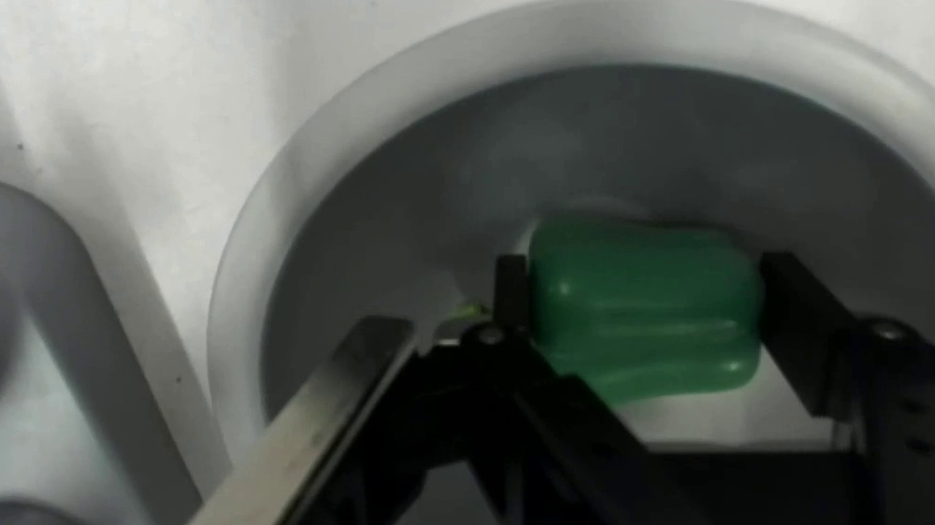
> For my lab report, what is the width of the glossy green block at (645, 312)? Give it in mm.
44 millimetres
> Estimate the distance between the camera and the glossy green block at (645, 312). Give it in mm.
128 millimetres
